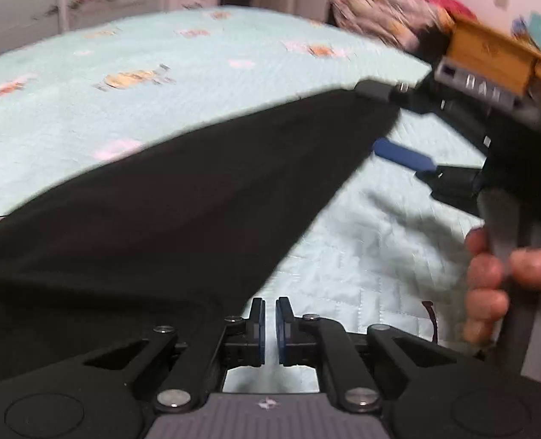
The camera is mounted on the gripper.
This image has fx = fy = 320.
Does the quilted mint-green bedspread at (144,50) sit beyond the 40 cm mark from the camera? Yes
Which of the two, point (262,377) or point (31,246), is further from the camera? Point (31,246)
how far away is point (224,310) from the camera in this shot 18.3 cm
